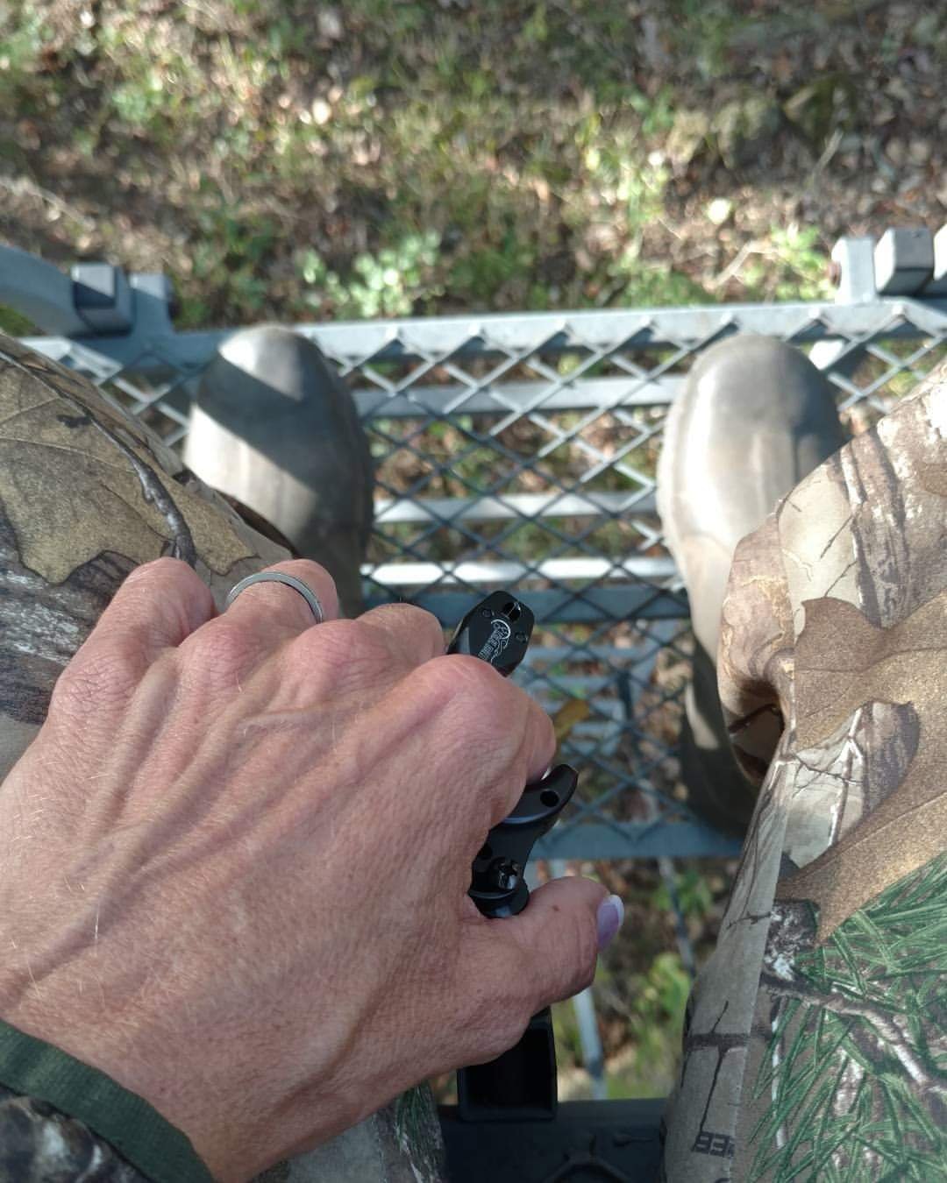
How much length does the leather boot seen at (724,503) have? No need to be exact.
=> ~28 centimetres
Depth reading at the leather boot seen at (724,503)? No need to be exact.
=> ~99 centimetres
